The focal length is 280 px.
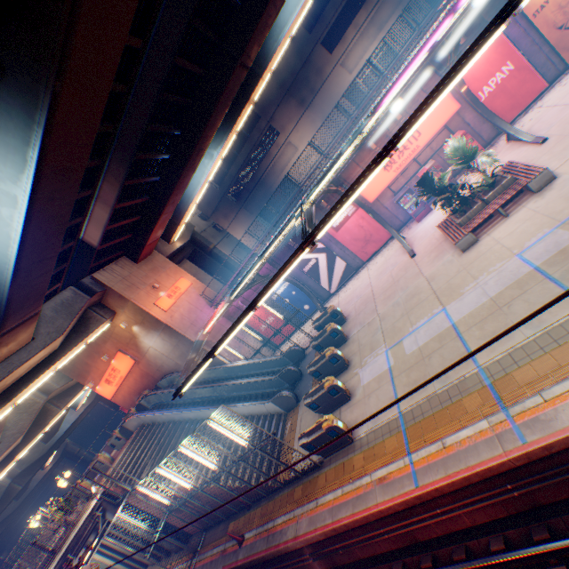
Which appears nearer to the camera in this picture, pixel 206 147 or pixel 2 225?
pixel 2 225

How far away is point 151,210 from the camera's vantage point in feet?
67.7

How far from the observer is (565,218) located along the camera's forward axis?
30.0 feet

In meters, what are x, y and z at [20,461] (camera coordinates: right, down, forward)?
(-34.57, 23.26, 37.31)

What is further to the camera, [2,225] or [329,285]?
[329,285]

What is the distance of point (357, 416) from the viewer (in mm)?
11547

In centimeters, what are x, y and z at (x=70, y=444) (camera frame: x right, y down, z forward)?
(-4678, 3511, 6225)

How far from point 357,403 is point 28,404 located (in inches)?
1119

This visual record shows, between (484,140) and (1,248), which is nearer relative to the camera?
(1,248)

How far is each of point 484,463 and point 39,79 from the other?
14611mm

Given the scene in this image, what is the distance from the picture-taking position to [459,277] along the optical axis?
11.6m

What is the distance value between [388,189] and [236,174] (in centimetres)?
2665

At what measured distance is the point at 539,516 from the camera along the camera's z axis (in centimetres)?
660

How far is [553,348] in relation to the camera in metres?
7.14

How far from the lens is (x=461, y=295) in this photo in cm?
1088

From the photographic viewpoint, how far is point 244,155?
125ft

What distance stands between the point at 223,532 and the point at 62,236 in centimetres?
1614

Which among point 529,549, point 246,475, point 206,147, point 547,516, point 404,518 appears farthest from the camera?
point 206,147

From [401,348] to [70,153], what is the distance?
45.7ft

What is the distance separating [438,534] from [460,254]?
32.9ft

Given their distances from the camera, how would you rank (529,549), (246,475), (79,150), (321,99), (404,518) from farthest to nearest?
1. (321,99)
2. (246,475)
3. (79,150)
4. (404,518)
5. (529,549)

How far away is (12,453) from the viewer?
22.9m

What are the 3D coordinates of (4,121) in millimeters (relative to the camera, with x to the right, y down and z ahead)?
(-7776, -4523, 7887)
